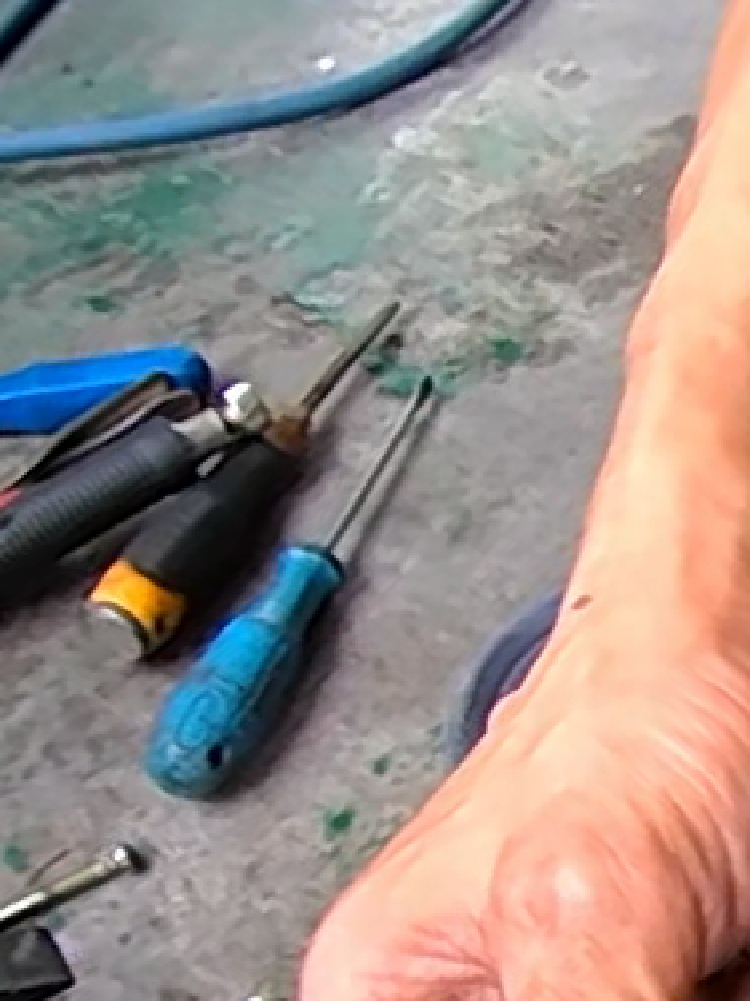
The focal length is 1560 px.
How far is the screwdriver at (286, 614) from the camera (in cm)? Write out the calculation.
Opposite edges: (433, 384), (154, 783)
Physical span across the line of sight ~ 16.1 cm
Apparent span = sqrt((433 - 154)**2 + (783 - 384)**2) = 487 px
Depth = focal length * physical span / apparent span = 1560 * 16.1 / 487 = 51.6 cm
